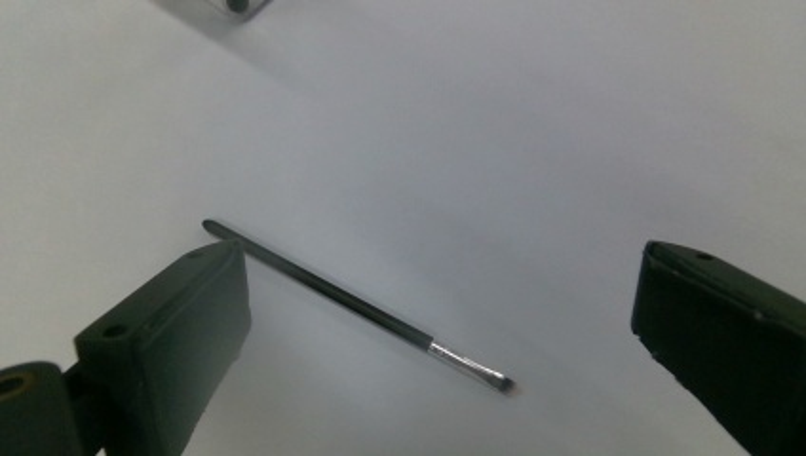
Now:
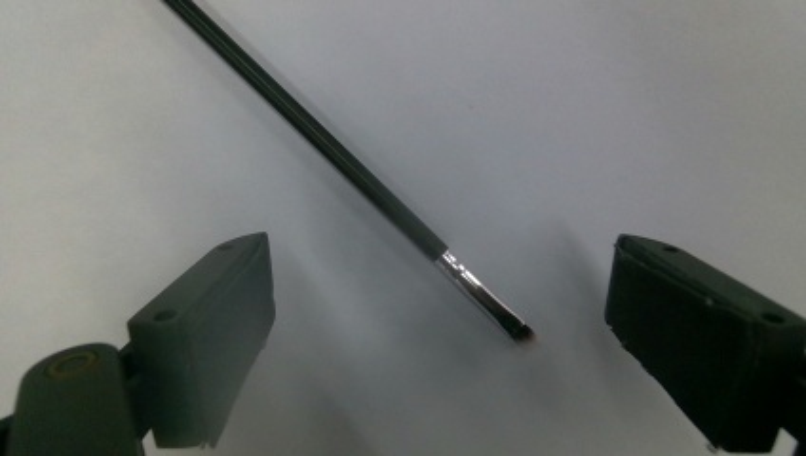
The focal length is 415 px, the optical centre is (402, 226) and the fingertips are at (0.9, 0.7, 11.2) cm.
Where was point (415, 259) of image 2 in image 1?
[406, 350]
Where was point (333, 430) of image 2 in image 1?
out of view
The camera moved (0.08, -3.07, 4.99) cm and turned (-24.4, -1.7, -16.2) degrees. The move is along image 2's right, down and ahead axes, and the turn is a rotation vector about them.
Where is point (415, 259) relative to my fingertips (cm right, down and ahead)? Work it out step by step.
Same point in image 1: (406, 350)
Lens distortion: small
With the camera's turn undone = (406, 350) rotated by (24.4, 1.7, 16.2) degrees = (409, 170)
Parallax in y = 170 - 259 = -89 px
Pixels from centre = 170 - 226 = -56 px
Depth = (focal length · move down - pixels from centre · move ahead) / parallax = (415 · (-3.07) - (-56) · 4.99) / (-89) = (-1274.05 - (-279.44)) / (-89) = -994.61 / (-89) = 11.2 cm
Right of the camera = (x - centre x) · depth / focal length = (415 - 402) · 11.2 / 415 = 0.4 cm
Down from the camera = (y - centre y) · depth / focal length = (259 - 226) · 11.2 / 415 = 0.9 cm
Offset = (right, down, depth) - fingertips = (0.4, 0.9, 11.2) - (0.9, 0.7, 11.2) = (-0.5, 0.2, 0.0) cm
Would the fingertips close on that exact spot? yes
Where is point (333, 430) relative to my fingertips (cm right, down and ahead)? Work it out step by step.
Same point in image 1: out of view, so can't triangulate
Depth ≈ 12.5 cm
Right of the camera = (x - centre x) · depth / focal length = (333 - 402) · 12.5 / 415 = -2.1 cm
Down from the camera = (y - centre y) · depth / focal length = (430 - 226) · 12.5 / 415 = 6.1 cm
Offset = (right, down, depth) - fingertips = (-2.1, 6.1, 12.5) - (0.9, 0.7, 11.2) = (-3.0, 5.4, 1.3) cm
Would the fingertips close on that exact spot? no
